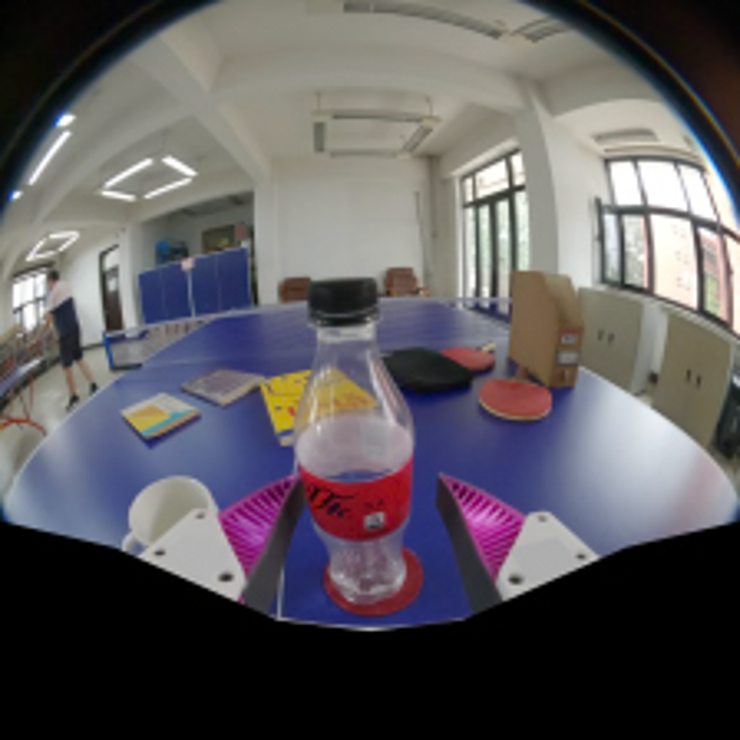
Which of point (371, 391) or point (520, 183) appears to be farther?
point (520, 183)

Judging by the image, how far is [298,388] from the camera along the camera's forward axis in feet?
2.000

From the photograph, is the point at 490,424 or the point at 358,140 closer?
the point at 490,424

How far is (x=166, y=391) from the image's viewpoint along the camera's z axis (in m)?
0.625

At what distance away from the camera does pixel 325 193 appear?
207.00 inches

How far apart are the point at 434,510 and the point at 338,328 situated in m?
0.261

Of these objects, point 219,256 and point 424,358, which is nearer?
point 424,358

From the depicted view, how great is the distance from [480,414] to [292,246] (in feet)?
19.847

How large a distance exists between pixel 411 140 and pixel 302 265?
3.428m

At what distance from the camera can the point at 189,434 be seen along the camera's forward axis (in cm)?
44.5

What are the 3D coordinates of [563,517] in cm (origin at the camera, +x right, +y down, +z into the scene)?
(22.4, 17.2, 24.4)

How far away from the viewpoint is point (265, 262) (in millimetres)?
5304

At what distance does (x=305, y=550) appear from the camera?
9.63 inches

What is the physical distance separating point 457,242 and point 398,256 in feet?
4.450

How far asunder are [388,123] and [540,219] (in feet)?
10.639

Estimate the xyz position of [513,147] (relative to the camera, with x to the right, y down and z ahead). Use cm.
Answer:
(213.0, -330.4, 287.1)

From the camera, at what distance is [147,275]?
497.1 centimetres

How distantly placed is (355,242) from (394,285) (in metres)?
1.289

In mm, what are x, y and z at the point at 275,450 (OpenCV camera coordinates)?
(-145, 125, 414)

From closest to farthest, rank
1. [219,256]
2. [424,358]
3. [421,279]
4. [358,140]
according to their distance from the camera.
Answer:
[424,358] → [358,140] → [219,256] → [421,279]

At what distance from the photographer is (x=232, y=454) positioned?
1.312ft

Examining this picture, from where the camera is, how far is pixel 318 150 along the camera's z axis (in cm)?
377.2

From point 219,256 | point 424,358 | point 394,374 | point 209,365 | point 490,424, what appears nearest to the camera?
point 490,424
